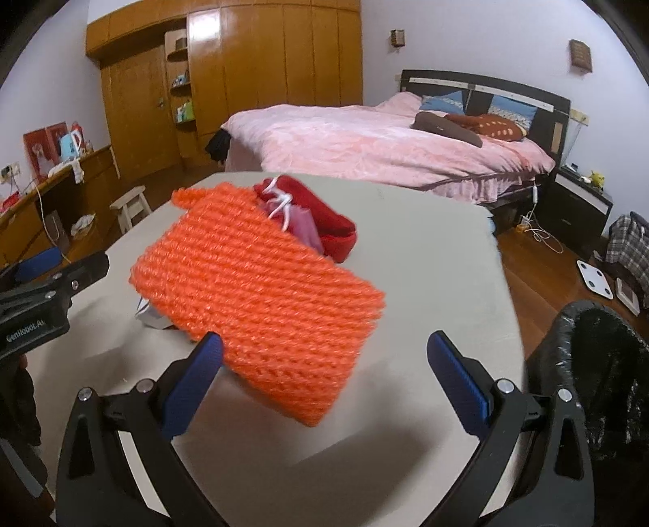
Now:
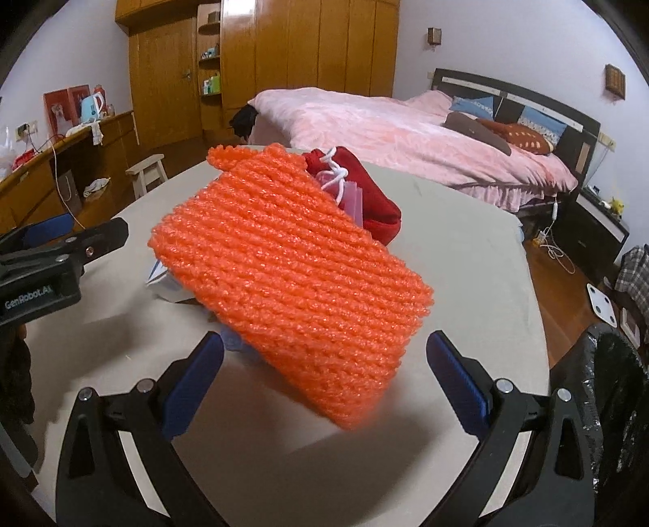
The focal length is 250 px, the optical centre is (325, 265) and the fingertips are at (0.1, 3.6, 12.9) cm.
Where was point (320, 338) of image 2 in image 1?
[273, 346]
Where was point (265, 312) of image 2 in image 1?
[224, 328]
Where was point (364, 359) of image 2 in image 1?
[317, 362]
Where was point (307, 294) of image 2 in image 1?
[260, 310]
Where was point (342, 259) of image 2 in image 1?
[290, 276]
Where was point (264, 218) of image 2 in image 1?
[219, 249]
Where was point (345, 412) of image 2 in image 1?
[303, 409]
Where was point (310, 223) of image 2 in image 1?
[259, 249]
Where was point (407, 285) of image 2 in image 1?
[355, 292]
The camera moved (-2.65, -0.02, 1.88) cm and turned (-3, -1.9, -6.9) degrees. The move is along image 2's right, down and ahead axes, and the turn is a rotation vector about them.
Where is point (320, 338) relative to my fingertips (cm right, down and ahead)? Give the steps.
Same point in image 1: (273, 346)
Lens distortion: small
With the camera's turn undone = (273, 346) rotated by (3, 1.9, 6.9) degrees = (274, 325)
Disparity in x = 274 - 320 = -46 px
Pixels from centre = 274 - 325 = -51 px
Depth = (focal length × move right - pixels from centre × move ahead) / disparity = (250 × (-2.65) - (-51) × 1.88) / (-46) = (-662.5 - (-95.88)) / (-46) = -566.62 / (-46) = 12.3 cm
Right of the camera = (x - centre x) × depth / focal length = (320 - 325) × 12.3 / 250 = -0.2 cm
Down from the camera = (y - centre y) × depth / focal length = (338 - 265) × 12.3 / 250 = 3.6 cm
Offset = (right, down, depth) - fingertips = (-0.2, 3.6, 12.3) - (0.1, 3.6, 12.9) = (-0.3, 0.0, -0.6) cm
Between the fingers? yes
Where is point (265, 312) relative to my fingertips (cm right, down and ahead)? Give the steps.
Same point in image 1: (224, 328)
Lens distortion: too large to triangulate
Depth by eye ≈ 11.2 cm
Right of the camera = (x - centre x) × depth / focal length = (265 - 325) × 11.2 / 250 = -2.7 cm
Down from the camera = (y - centre y) × depth / focal length = (312 - 265) × 11.2 / 250 = 2.1 cm
Offset = (right, down, depth) - fingertips = (-2.7, 2.1, 11.2) - (0.1, 3.6, 12.9) = (-2.8, -1.5, -1.7) cm
Between the fingers? no
